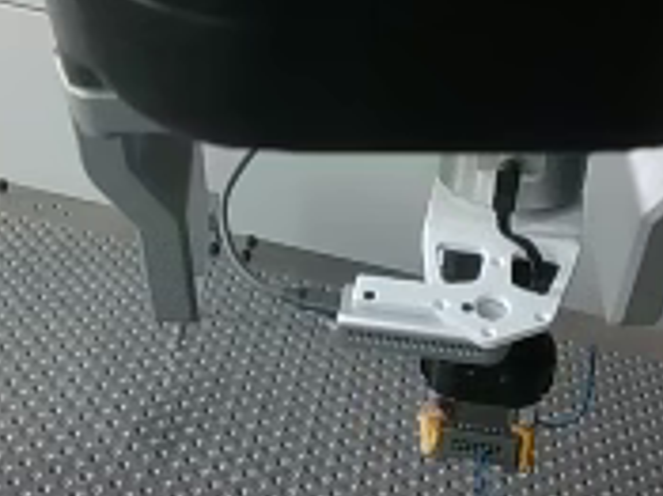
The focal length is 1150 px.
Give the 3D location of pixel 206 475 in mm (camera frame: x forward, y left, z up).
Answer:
(766, 83, -151)

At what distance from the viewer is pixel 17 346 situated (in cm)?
85.2

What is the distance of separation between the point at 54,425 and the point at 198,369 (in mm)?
132

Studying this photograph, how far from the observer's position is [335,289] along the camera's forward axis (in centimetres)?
102.0

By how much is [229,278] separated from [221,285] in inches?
0.68

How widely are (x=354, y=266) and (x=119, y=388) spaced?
30.5cm

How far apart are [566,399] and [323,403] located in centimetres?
20.8

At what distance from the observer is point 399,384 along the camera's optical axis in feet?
2.977

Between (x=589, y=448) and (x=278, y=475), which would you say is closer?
(x=278, y=475)

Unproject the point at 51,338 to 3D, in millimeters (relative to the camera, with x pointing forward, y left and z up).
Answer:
(868, 212, -69)

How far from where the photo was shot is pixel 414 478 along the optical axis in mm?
806

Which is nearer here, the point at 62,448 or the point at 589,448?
the point at 62,448

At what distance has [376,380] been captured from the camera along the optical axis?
90.8 centimetres

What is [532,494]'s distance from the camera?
32.23 inches

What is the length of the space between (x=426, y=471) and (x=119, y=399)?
0.224 m

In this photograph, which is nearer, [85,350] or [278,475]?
[278,475]

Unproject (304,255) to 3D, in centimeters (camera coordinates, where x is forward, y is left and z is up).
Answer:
(107.0, 2.5, -0.7)

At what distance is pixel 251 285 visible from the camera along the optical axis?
39.39 inches

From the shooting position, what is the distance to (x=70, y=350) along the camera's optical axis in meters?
0.860

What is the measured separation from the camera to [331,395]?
87.9 cm

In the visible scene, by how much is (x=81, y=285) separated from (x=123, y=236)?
0.099m
